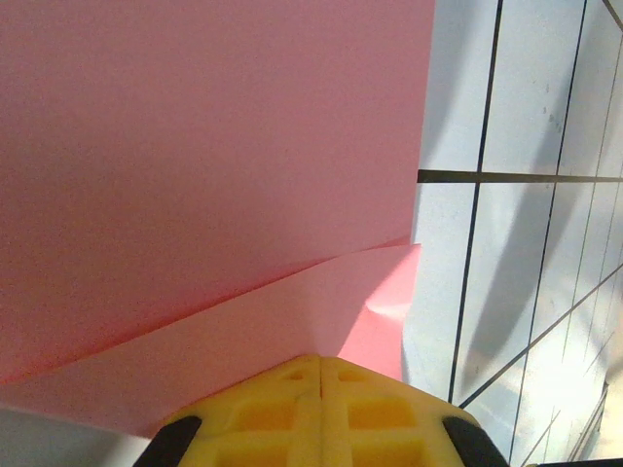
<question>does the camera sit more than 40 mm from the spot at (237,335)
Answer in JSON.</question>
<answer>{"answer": true}</answer>
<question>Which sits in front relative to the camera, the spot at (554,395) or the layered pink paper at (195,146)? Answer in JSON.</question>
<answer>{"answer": "layered pink paper at (195,146)"}</answer>
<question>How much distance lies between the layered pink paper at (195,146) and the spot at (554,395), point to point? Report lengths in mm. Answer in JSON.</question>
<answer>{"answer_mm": 357}</answer>
